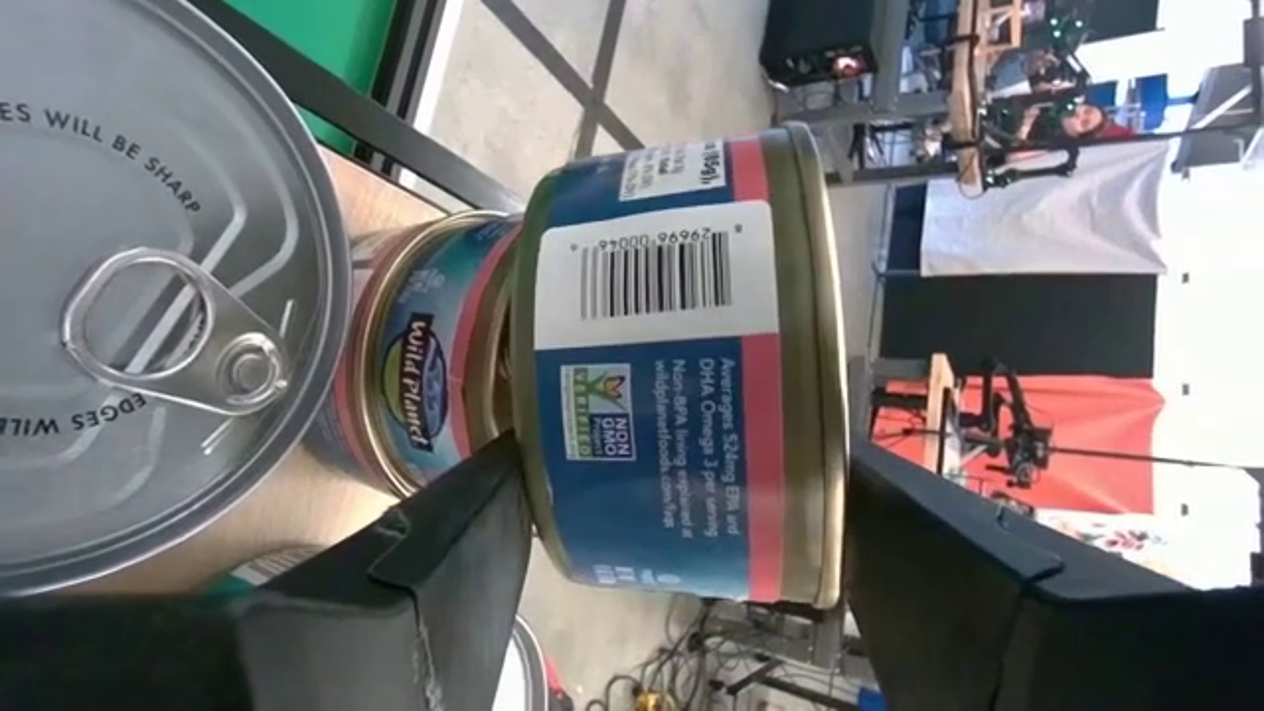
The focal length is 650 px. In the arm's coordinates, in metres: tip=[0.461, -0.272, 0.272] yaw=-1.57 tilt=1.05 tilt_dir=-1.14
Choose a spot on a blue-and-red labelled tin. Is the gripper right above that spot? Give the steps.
Blue-and-red labelled tin: pixel (678, 338)
Going straight down, the gripper lands at: (412, 432)
Gap right in the image ≈ -0.021 m (as if seen from straight overhead; perspective puts the point's pixel right of the landing spot)
Gap up in the image ≈ 0.020 m
Image right, in the arm's axes = (cos(yaw), sin(yaw)) = (cos(-1.57), sin(-1.57)) = (0.001, -1.000)
Image up, in the arm's axes = (-sin(yaw), cos(yaw)) = (1.000, 0.001)
Move = gap right × image right + gap up × image up = -0.021 × (0.001, -1.000) + 0.020 × (1.000, 0.001) = (0.020, 0.021) m
Target = tip + move = (0.461, -0.272) + (0.020, 0.021) = (0.481, -0.251) m
Distance to move = √(0.020² + 0.021²) = 0.029 m
Lined up (within 0.02 m)? 0.029 ≥ 0.02, so no
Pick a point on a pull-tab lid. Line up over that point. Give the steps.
Pull-tab lid: pixel (172, 265)
Going straight down, the gripper lands at: (412, 432)
Gap right in the image ≈ -0.054 m
Gap up in the image ≈ 0.031 m
Image right, in the arm's axes = (cos(yaw), sin(yaw)) = (cos(-1.57), sin(-1.57)) = (0.001, -1.000)
Image up, in the arm's axes = (-sin(yaw), cos(yaw)) = (1.000, 0.001)
Move = gap right × image right + gap up × image up = -0.054 × (0.001, -1.000) + 0.031 × (1.000, 0.001) = (0.031, 0.054) m
Target = tip + move = (0.461, -0.272) + (0.031, 0.054) = (0.492, -0.218) m
Distance to move = √(0.031² + 0.054²) = 0.062 m
Lined up to begin with (within 0.02 m)? 0.062 ≥ 0.02, so no
